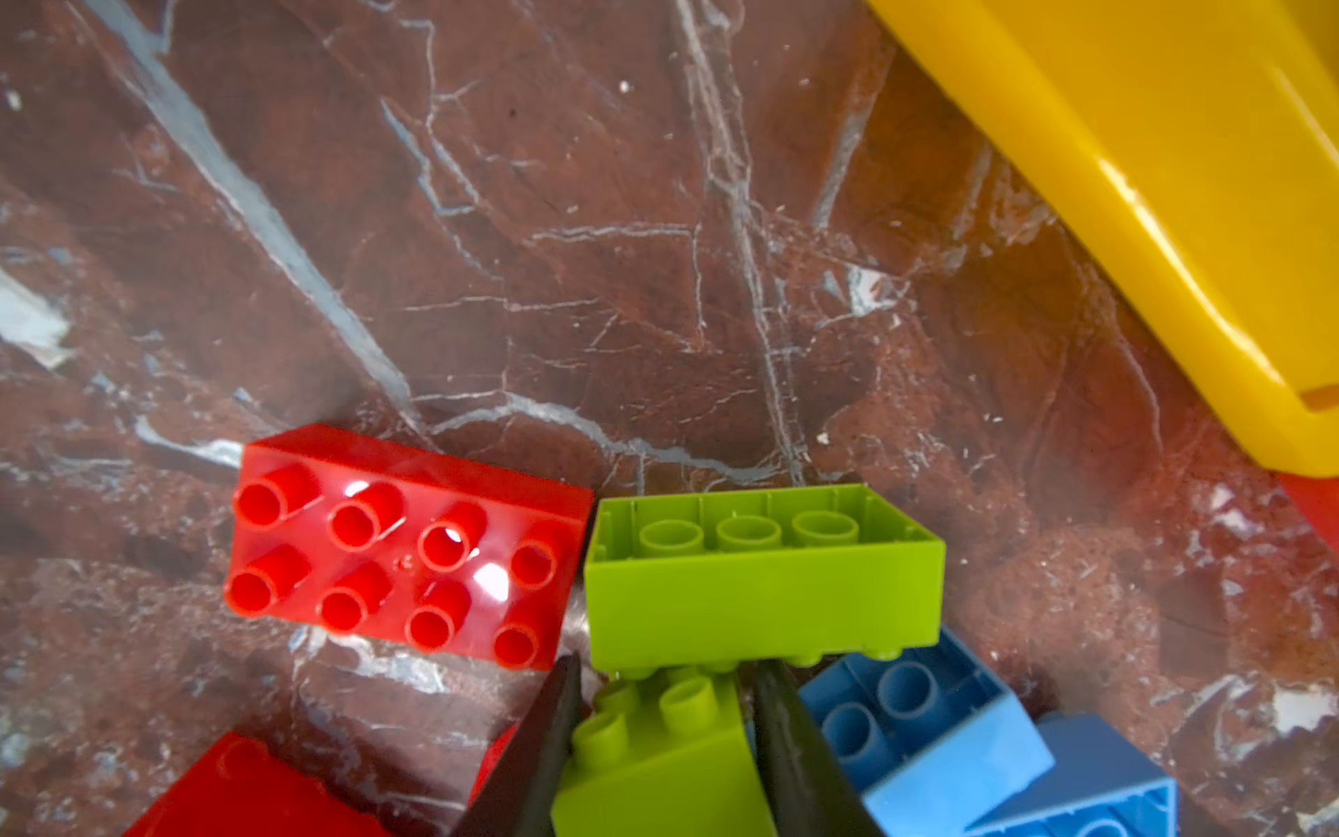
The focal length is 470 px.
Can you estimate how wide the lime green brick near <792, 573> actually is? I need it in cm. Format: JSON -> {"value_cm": 3.1}
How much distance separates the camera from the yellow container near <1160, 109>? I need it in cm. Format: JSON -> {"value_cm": 6.7}
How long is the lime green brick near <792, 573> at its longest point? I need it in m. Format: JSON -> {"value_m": 0.064}
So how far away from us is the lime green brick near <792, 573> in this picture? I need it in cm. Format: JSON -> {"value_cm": 8.3}
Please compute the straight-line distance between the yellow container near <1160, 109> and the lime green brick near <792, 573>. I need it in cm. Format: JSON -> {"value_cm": 8.4}
